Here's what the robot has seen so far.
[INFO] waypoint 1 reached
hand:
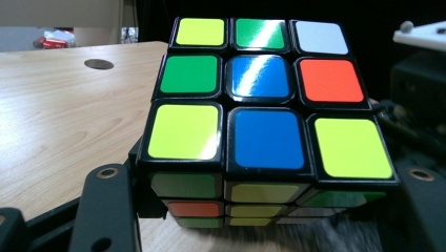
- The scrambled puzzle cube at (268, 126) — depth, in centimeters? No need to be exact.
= 7
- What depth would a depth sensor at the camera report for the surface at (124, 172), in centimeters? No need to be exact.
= 8
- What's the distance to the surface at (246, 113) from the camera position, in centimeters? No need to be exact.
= 7
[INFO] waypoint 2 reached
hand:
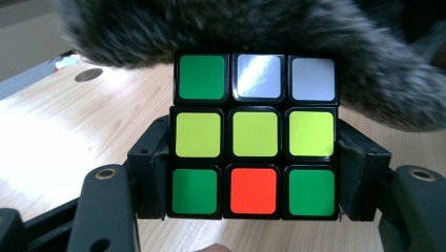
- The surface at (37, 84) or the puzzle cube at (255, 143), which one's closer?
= puzzle cube at (255, 143)
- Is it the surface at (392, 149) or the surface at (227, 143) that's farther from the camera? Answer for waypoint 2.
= surface at (392, 149)
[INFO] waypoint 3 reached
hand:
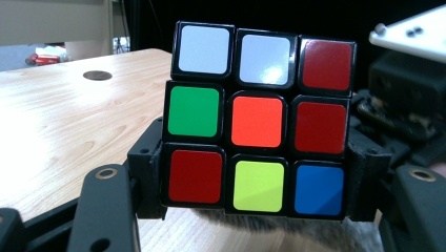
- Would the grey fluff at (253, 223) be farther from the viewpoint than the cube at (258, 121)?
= Yes.
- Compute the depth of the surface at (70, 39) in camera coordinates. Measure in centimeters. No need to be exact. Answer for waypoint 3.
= 148
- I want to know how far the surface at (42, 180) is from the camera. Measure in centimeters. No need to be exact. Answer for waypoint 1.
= 20
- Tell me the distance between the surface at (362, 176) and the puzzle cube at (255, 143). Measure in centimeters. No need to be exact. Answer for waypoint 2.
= 4
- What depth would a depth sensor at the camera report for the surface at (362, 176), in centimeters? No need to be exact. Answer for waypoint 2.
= 7
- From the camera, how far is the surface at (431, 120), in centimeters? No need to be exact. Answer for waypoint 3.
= 15
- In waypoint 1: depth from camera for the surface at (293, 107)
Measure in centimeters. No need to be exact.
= 8
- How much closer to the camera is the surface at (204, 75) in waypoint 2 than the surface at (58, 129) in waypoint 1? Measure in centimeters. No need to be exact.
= 18
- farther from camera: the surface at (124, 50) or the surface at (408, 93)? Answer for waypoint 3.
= surface at (124, 50)
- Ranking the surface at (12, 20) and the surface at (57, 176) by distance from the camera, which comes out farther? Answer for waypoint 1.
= surface at (12, 20)
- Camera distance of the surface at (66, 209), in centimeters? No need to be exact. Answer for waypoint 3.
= 7
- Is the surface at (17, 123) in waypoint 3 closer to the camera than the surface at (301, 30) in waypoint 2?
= No.
